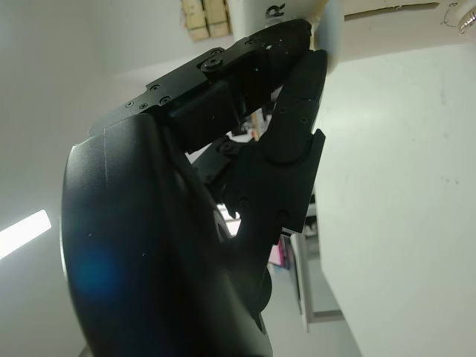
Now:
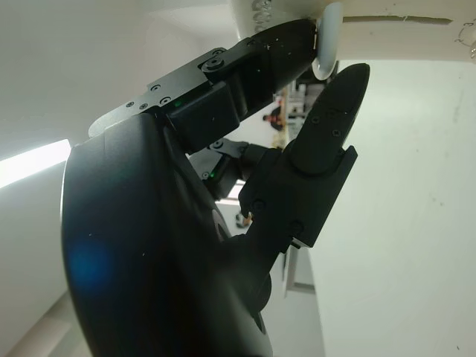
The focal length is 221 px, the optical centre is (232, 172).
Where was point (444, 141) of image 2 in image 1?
[439, 124]
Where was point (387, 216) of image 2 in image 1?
[403, 210]
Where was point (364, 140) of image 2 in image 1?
[354, 145]
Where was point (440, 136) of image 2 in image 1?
[434, 120]
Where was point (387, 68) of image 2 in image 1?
[360, 76]
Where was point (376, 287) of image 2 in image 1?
[412, 287]
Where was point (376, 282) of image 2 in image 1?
[411, 282]
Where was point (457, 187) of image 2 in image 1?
[467, 162]
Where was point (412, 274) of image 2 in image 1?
[448, 261]
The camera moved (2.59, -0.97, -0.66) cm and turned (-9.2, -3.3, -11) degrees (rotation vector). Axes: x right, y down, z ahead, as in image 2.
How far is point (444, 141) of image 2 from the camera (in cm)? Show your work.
Match in image 1: (439, 124)
Lens distortion: small
With the camera's turn undone = (439, 124) rotated by (9.2, 3.3, 11) degrees = (482, 128)
Disparity in x = 482 − 444 = 38 px
Pixels from centre = 482 − 232 = 250 px
Depth = (focal length × move right − pixels from centre × move ahead) / disparity = (221 × 2.59 − 250 × (-0.66)) / 38 = (572.39 − (-165)) / 38 = 737.39 / 38 = 19.4 cm
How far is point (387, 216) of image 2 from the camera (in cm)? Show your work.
Match in image 1: (403, 210)
Lens distortion: small
With the camera's turn undone = (403, 210) rotated by (9.2, 3.3, 11) degrees = (412, 209)
Disparity in x = 412 − 387 = 25 px
Pixels from centre = 412 − 232 = 180 px
Depth = (focal length × move right − pixels from centre × move ahead) / disparity = (221 × 2.59 − 180 × (-0.66)) / 25 = (572.39 − (-118.8)) / 25 = 691.19 / 25 = 27.6 cm
